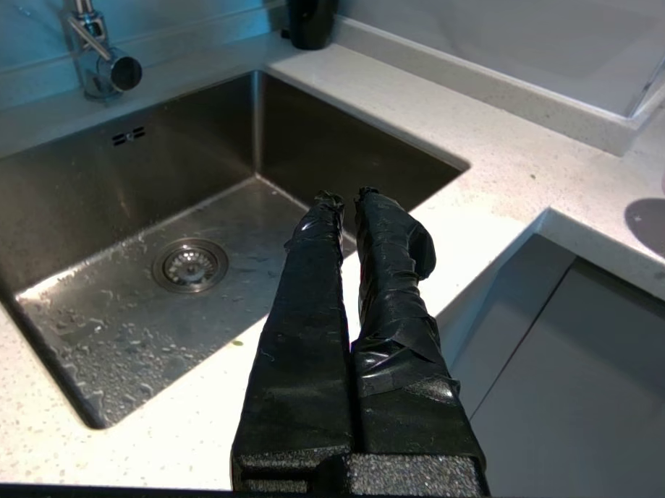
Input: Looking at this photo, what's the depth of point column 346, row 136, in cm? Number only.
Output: 70.4
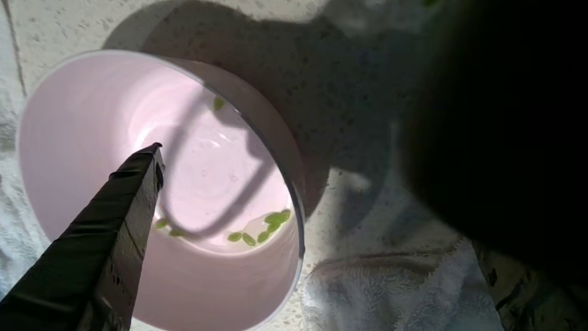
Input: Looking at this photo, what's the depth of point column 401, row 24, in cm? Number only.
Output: 13.4
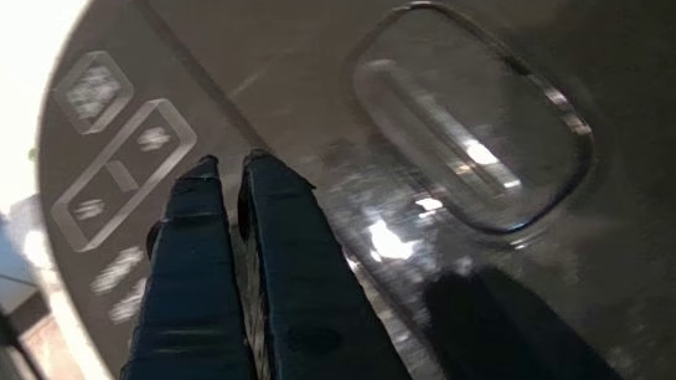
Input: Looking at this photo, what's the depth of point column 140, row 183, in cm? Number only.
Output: 21.8
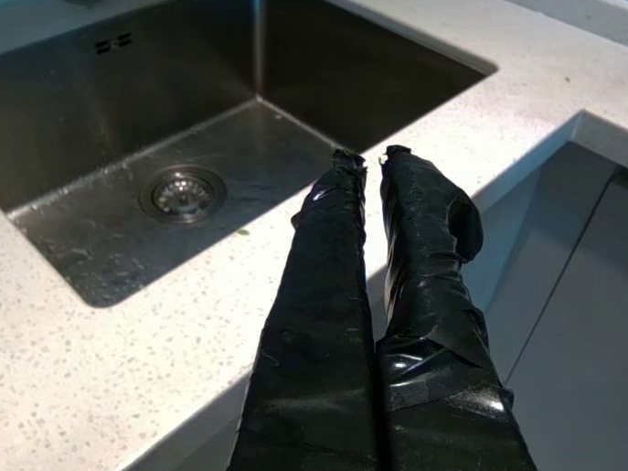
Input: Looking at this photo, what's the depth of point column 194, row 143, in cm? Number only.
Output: 86.5
